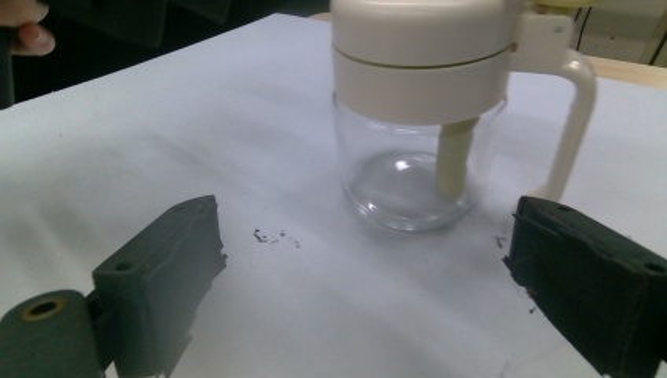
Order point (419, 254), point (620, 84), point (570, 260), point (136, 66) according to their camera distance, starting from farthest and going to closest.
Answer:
point (136, 66), point (620, 84), point (419, 254), point (570, 260)

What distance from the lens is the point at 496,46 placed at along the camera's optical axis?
0.414 feet

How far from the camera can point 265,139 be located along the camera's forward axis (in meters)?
0.274

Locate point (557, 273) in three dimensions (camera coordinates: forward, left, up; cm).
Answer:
(7.6, -5.0, -1.9)

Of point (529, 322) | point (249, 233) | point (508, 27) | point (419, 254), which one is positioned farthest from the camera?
point (249, 233)

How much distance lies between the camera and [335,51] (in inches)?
5.75

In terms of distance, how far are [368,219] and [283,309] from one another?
0.070 meters

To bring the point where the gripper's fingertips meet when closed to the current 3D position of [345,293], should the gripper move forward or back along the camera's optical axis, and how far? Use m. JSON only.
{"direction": "forward", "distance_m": 0.053}

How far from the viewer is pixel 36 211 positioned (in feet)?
0.759

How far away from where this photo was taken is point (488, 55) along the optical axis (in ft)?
0.415

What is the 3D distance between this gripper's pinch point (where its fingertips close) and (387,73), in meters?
0.055

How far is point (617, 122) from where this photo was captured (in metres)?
0.251

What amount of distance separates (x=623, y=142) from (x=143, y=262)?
0.293 metres

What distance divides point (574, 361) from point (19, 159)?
40.0cm

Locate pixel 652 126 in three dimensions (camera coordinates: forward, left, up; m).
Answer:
(0.243, -0.228, 0.044)

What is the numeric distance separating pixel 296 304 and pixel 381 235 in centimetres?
6.0

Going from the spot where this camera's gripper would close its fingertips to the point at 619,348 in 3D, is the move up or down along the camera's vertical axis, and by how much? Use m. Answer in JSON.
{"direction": "down", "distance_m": 0.024}

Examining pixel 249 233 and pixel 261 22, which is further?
pixel 261 22

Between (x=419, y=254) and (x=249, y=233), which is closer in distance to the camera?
(x=419, y=254)

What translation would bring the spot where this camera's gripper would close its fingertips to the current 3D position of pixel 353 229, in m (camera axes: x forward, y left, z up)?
(0.083, -0.003, -0.017)

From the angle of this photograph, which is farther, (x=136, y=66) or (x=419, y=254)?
(x=136, y=66)

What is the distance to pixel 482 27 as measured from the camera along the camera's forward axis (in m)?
0.119

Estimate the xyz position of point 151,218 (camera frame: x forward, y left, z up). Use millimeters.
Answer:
(216, 115, -19)

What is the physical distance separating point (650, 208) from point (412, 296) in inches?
5.76

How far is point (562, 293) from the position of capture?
0.075 m

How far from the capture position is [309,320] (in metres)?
0.156

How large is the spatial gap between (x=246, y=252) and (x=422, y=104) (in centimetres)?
12.1
